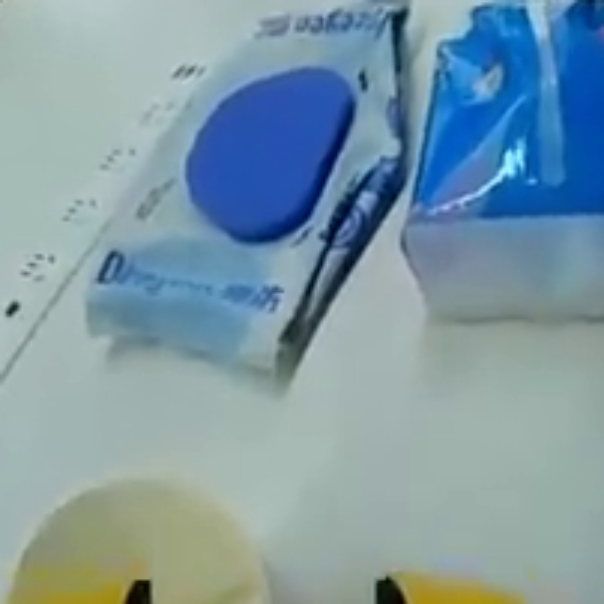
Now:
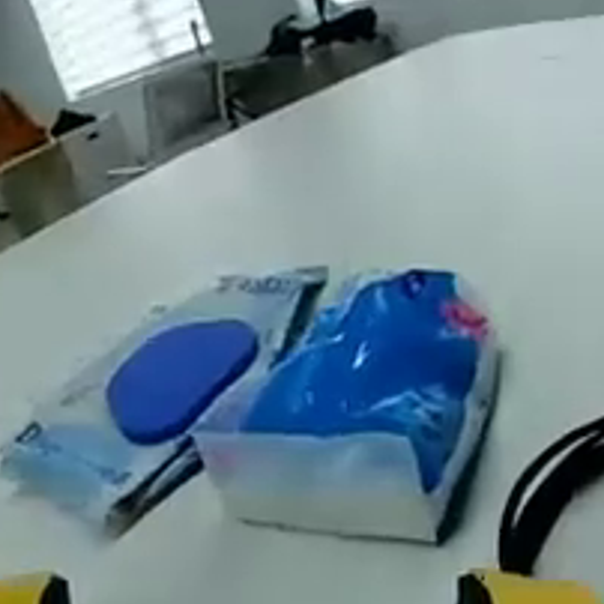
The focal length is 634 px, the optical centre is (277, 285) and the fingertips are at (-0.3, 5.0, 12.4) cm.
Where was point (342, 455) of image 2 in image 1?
[591, 229]
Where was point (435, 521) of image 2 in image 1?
out of view
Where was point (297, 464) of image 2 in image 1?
[537, 246]
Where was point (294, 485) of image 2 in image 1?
[530, 271]
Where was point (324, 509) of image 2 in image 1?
[566, 293]
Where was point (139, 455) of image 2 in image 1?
[272, 263]
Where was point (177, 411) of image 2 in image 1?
[294, 195]
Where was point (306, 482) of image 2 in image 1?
[546, 265]
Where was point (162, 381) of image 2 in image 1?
[255, 160]
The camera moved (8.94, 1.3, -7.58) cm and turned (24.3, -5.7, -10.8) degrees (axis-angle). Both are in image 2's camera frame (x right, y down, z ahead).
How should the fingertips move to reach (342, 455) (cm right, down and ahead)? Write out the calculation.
Same point in image 1: (591, 229)
Lens distortion: too large to triangulate
Depth by eye ≈ 22.9 cm
Right of the camera ≈ 2.4 cm
Down from the camera ≈ 6.3 cm
Offset = (right, down, depth) - fingertips = (2.4, 6.3, 22.9) - (-0.3, 5.0, 12.4) = (2.7, 1.3, 10.5) cm
Is that point where the fingertips would close? no
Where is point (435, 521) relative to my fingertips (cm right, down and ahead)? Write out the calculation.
Same point in image 1: out of view, so can't triangulate
Depth by eye ≈ 22.1 cm
Right of the camera ≈ 5.9 cm
Down from the camera ≈ 8.9 cm
Offset = (right, down, depth) - fingertips = (5.9, 8.9, 22.1) - (-0.3, 5.0, 12.4) = (6.2, 3.9, 9.7) cm
Is that point where the fingertips would close? no
